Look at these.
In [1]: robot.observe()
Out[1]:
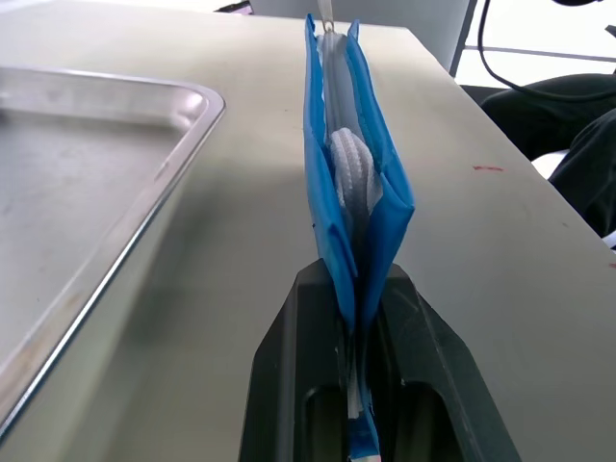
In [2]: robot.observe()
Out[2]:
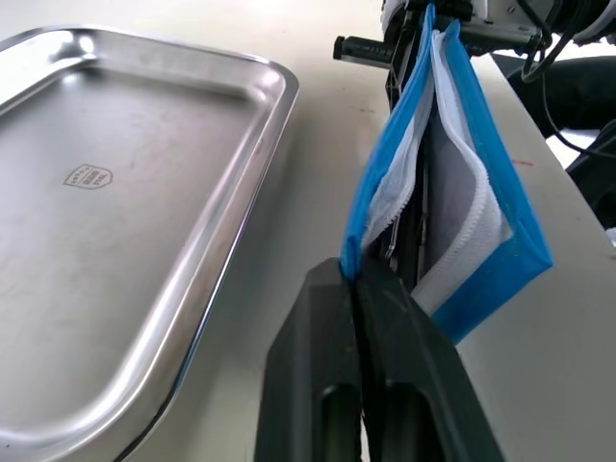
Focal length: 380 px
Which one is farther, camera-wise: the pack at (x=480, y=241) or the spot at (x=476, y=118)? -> The spot at (x=476, y=118)
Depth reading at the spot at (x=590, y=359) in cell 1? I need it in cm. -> 14.1 centimeters
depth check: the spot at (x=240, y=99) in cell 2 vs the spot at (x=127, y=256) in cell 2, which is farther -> The spot at (x=240, y=99) in cell 2
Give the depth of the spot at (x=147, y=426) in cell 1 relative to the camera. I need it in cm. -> 11.3 centimeters
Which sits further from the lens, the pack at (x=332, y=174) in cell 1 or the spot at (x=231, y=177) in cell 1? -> The spot at (x=231, y=177) in cell 1
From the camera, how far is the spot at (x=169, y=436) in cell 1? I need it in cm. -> 11.1 centimeters
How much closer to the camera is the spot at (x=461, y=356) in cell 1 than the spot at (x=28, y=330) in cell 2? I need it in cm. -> 9.0 centimeters
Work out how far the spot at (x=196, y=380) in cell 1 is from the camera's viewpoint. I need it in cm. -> 12.5 centimeters
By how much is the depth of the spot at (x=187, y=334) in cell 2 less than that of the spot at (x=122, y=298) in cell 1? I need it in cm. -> 2.2 centimeters
